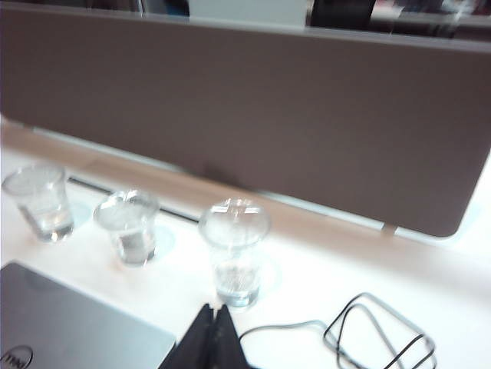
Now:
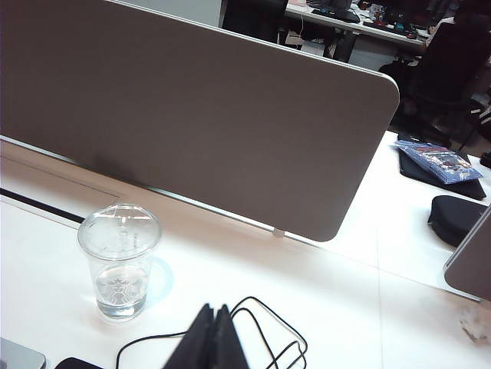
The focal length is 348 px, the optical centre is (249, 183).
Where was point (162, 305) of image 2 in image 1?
[274, 298]
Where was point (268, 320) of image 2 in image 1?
[387, 317]
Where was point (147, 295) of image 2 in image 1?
[260, 287]
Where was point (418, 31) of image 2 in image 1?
out of view
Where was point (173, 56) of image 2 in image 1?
[273, 61]
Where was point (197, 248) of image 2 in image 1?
[303, 246]
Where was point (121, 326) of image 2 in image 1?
[239, 314]
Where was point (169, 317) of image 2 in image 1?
[282, 309]
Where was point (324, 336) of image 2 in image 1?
[452, 337]
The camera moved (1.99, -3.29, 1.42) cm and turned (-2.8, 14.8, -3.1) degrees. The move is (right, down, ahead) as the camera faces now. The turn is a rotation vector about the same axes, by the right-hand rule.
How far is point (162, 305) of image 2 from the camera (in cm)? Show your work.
Same point in image 1: (274, 298)
Lens distortion: small
Corrected for the turn = (274, 298) rotated by (2.8, -14.8, 3.1) degrees = (178, 280)
Shift in y = 280 − 305 = -25 px
Pixels from centre = 280 − 183 = 97 px
Depth = (focal length × move down − pixels from centre × move ahead) ÷ shift = (348 × (-3.29) − 97 × 1.42) ÷ (-25) = (-1144.92 − 137.74) ÷ (-25) = -1282.66 ÷ (-25) = 51.3 cm
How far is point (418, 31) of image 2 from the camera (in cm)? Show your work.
Same point in image 1: out of view, so can't triangulate
Estimated depth ≈ 309.3 cm
